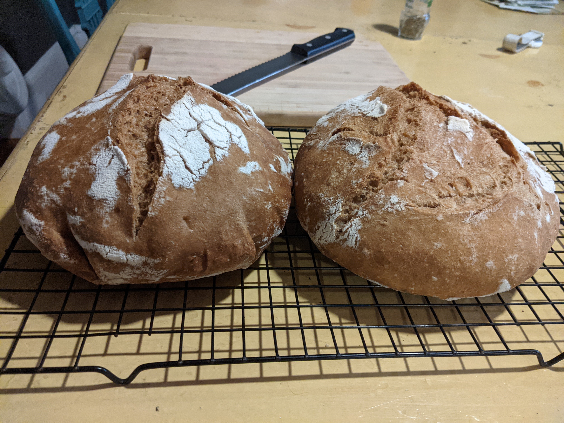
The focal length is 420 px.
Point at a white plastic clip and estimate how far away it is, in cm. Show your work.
Pixel: (523, 41)
Endpoints: (503, 44), (543, 36)
Size in the image = √((543 − 503)² + (44 − 36)²) = 41 px
Real size ≈ 6.8 cm
Distance from the camera = focal length × real size ÷ size in the image = 420 × 6.8 ÷ 41 = 69.7 cm
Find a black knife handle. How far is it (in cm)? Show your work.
Pixel: (324, 43)
Endpoints: (292, 52), (353, 32)
Size in the image = √((353 − 292)² + (52 − 32)²) = 64 px
Real size ≈ 8.5 cm
Distance from the camera = focal length × real size ÷ size in the image = 420 × 8.5 ÷ 64 = 55.8 cm
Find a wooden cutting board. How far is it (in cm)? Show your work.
Pixel: (247, 54)
Endpoints: (116, 47), (407, 81)
Size in the image = √((407 − 116)² + (81 − 47)²) = 293 px
Real size ≈ 37.4 cm
Distance from the camera = focal length × real size ÷ size in the image = 420 × 37.4 ÷ 293 = 53.6 cm
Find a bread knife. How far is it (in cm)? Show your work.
Pixel: (286, 61)
Endpoints: (217, 91), (353, 32)
Size in the image = √((353 − 217)² + (91 − 32)²) = 148 px
Real size ≈ 18.5 cm
Distance from the camera = focal length × real size ÷ size in the image = 420 × 18.5 ÷ 148 = 52.5 cm
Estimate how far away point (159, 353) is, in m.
0.299
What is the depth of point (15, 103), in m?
0.567
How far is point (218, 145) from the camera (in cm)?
30.8
